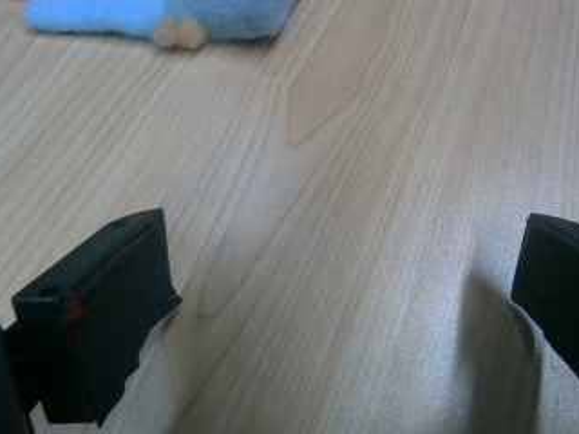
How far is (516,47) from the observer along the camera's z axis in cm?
14.1

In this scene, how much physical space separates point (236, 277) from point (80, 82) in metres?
0.098

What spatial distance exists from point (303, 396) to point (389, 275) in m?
0.037

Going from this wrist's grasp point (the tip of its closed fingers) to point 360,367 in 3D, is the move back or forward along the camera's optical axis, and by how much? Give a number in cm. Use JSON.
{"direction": "back", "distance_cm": 2.0}

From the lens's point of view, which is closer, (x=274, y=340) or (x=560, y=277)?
(x=560, y=277)

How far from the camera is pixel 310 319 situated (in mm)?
99

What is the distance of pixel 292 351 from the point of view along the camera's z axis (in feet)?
0.314

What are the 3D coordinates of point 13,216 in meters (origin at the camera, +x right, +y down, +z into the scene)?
(-0.082, 0.000, 0.119)

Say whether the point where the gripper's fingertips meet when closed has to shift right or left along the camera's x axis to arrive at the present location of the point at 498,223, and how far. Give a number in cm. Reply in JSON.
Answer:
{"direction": "right", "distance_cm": 4.5}

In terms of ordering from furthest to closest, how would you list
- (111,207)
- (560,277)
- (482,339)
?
1. (111,207)
2. (482,339)
3. (560,277)

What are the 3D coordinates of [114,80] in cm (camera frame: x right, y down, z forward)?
(-6.3, -4.9, 14.4)

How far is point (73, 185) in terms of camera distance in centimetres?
12.3

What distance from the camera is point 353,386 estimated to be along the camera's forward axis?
91mm

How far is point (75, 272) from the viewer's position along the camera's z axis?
0.065m

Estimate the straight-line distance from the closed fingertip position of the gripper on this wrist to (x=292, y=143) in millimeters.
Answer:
36

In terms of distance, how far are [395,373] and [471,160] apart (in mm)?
69

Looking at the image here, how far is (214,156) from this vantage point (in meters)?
0.125

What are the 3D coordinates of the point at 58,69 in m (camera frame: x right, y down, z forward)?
(-0.086, -0.055, 0.149)

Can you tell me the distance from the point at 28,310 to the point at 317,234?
7.0 centimetres

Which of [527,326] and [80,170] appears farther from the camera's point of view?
[80,170]

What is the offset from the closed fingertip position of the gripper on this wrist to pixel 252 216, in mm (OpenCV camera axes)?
(-25, -8, 1)

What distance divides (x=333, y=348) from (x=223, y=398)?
2.8 cm

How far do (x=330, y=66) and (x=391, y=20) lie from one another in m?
0.035

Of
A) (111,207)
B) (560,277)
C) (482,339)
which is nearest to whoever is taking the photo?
(560,277)

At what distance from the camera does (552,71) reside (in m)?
0.135

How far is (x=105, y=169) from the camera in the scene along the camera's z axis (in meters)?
0.125
